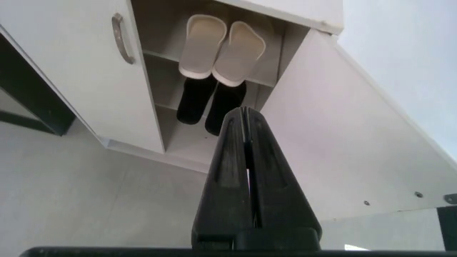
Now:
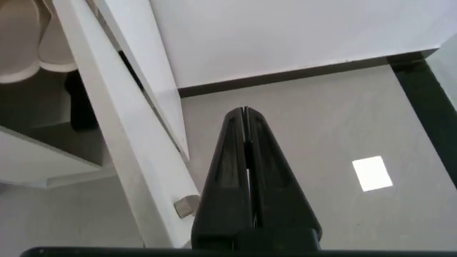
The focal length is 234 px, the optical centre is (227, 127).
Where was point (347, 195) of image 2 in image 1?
out of view
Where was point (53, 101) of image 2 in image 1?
[167, 89]
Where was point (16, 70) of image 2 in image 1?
[195, 70]
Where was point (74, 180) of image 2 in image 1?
[133, 153]
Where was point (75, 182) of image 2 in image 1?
[133, 154]
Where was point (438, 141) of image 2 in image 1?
out of view
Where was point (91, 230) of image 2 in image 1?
[129, 200]
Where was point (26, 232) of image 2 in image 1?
[79, 177]
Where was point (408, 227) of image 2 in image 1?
out of view
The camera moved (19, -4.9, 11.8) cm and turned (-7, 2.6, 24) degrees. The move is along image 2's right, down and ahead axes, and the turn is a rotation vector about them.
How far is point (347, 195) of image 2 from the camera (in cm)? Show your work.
In image 1: out of view, so can't triangulate
Depth: about 90.6 cm
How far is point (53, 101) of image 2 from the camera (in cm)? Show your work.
In image 1: (167, 89)
Lens distortion: small
Corrected for the turn = (167, 89) rotated by (7, -2.6, -24) degrees = (138, 90)
Parallax in x = 138 - 53 = 85 px
Pixels from centre = 138 - 227 = -89 px
Depth = (focal length * move right - pixels from centre * move ahead) / parallax = (234 * 19 - (-89) * 11.8) / 85 = (4446 - (-1050.2)) / 85 = 5496.2 / 85 = 64.7 cm
